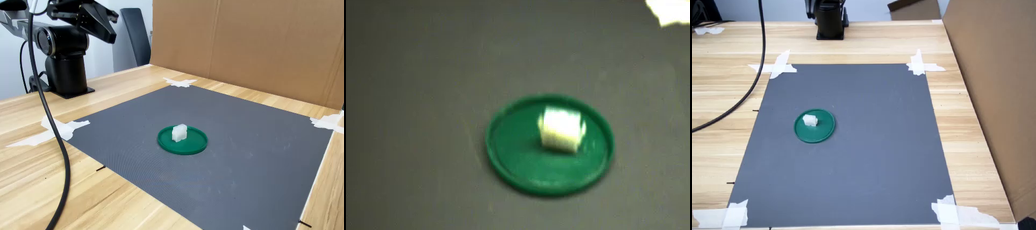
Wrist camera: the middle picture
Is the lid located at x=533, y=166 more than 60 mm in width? Yes.
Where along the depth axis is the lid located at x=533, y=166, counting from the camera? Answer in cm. 40.0 cm.
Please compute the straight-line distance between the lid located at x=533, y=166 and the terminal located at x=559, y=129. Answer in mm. 30 mm.
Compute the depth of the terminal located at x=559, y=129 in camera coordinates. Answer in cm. 39.8 cm.
